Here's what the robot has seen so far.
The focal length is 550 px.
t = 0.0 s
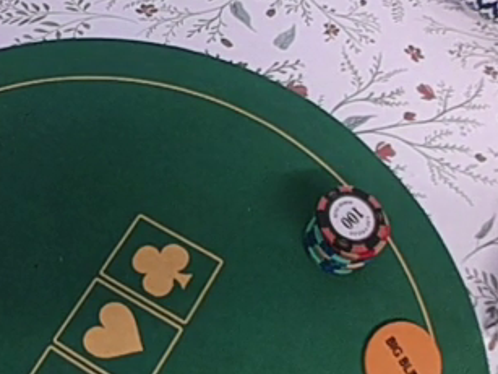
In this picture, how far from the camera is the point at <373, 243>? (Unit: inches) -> 11.6
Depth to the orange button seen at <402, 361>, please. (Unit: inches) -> 11.6
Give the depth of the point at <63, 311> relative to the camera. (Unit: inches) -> 10.9
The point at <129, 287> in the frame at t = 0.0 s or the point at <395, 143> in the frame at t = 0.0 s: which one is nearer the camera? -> point at <129, 287> in the frame at t = 0.0 s
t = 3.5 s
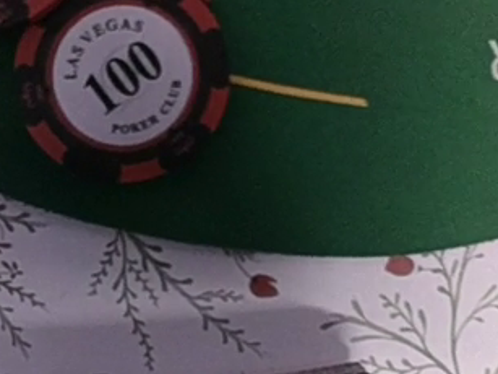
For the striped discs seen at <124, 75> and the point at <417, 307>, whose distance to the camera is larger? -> point at <417, 307>
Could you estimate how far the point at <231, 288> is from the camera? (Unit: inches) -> 4.9
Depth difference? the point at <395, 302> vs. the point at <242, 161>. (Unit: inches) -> 0.8
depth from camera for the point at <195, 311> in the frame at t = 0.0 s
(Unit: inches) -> 11.4
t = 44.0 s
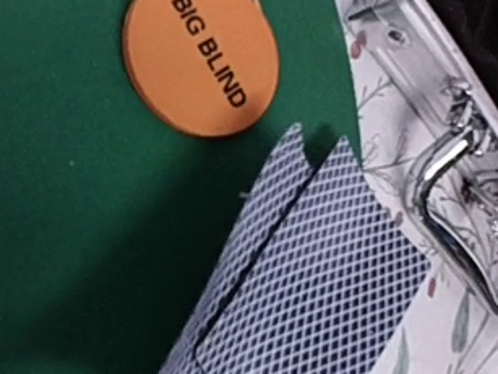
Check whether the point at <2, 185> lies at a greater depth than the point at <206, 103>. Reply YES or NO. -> NO
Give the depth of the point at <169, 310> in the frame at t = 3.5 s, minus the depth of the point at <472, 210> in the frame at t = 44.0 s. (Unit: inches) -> -4.4
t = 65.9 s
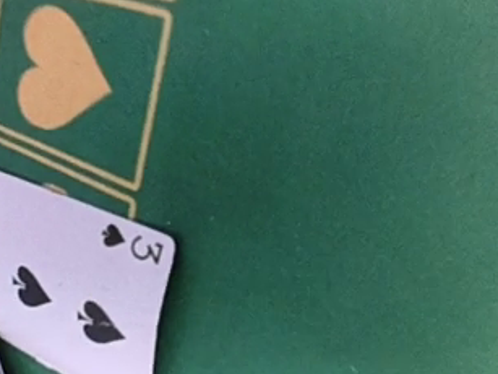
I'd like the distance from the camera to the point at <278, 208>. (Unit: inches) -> 4.6
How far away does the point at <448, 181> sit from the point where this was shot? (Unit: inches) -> 4.0
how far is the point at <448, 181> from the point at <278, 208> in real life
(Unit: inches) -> 1.4
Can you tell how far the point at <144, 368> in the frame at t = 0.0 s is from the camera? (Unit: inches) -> 10.6
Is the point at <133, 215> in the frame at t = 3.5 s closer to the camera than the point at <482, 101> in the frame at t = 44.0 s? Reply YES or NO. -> YES
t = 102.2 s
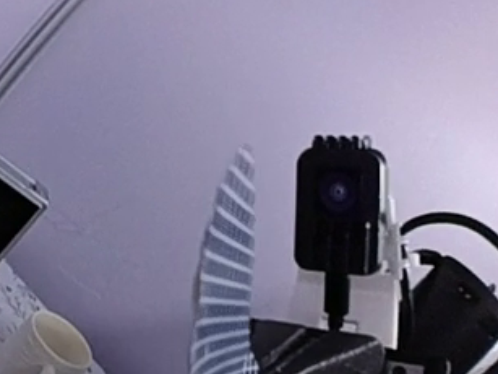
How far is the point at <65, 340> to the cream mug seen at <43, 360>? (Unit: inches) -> 2.7
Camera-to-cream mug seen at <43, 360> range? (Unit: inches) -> 21.4
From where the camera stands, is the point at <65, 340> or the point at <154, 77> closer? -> point at <65, 340>
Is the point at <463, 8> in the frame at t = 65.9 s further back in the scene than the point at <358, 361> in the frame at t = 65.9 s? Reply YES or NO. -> NO
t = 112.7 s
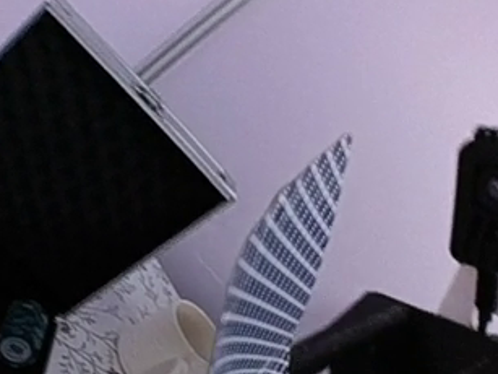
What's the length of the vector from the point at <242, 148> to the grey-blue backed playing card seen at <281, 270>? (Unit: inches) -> 30.8
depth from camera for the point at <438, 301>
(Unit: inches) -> 30.0
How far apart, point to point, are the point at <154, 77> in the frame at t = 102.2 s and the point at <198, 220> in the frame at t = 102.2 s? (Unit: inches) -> 9.6
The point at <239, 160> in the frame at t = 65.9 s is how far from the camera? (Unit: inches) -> 4.6
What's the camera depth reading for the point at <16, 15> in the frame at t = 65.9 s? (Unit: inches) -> 5.1
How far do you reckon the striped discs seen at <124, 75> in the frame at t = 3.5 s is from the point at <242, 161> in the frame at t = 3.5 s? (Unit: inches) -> 1.3
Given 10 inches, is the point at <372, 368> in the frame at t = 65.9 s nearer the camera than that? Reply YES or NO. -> YES
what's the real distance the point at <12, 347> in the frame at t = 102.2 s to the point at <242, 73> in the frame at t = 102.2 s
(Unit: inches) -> 20.8
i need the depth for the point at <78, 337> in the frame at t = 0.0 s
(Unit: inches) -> 10.7
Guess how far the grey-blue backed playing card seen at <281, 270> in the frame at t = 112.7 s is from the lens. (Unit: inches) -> 4.2
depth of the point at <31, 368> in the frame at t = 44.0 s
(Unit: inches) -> 4.6
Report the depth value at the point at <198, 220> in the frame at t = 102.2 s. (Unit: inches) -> 33.5
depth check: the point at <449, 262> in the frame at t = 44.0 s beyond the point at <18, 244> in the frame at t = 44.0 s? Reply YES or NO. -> YES
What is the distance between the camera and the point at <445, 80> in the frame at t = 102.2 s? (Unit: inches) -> 32.3
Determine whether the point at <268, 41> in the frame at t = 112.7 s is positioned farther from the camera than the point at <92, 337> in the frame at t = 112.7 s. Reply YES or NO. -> YES
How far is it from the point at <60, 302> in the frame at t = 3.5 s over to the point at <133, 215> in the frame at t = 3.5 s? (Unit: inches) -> 1.0
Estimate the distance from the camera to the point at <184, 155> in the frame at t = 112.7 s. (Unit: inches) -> 16.0
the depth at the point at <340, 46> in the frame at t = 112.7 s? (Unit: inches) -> 33.6
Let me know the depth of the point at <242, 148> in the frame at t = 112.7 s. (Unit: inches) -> 34.9
